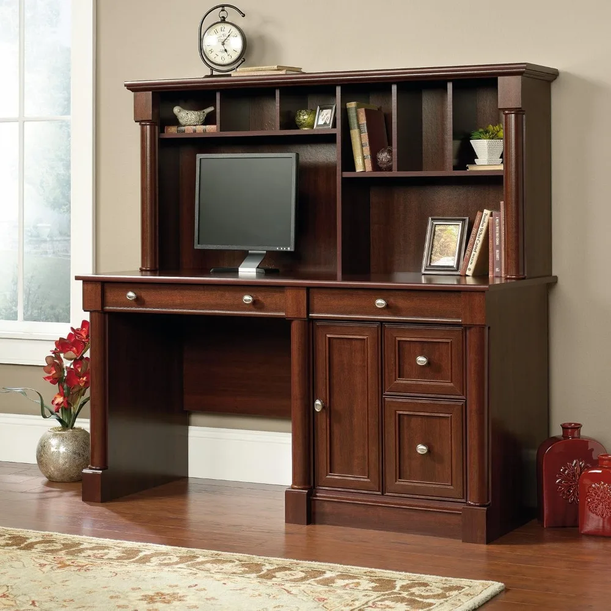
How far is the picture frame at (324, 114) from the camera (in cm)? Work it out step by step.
Opposite edges: (325, 104), (325, 128)
True span ≈ 8.8 cm
Apparent span = 128 − 104 = 24 px
Focal length ≈ 1840 px
Depth = focal length × true span / apparent span = 1840 × 8.8 / 24 = 674.7 cm
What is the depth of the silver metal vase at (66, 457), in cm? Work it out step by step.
Opposite edges: (60, 426), (60, 482)
True span ≈ 22.5 cm
Apparent span = 482 − 426 = 56 px
Depth = focal length × true span / apparent span = 1840 × 22.5 / 56 = 739.3 cm
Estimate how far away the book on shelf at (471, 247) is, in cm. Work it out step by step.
Opposite edges: (480, 210), (461, 275)
True span ≈ 23.8 cm
Apparent span = √((480 − 461)² + (275 − 210)²) = 68 px
Depth = focal length × true span / apparent span = 1840 × 23.8 / 68 = 644.0 cm
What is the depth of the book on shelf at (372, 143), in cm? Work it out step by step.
Opposite edges: (369, 108), (378, 170)
True span ≈ 22.8 cm
Apparent span = √((378 − 369)² + (170 − 108)²) = 63 px
Depth = focal length × true span / apparent span = 1840 × 22.8 / 63 = 665.9 cm
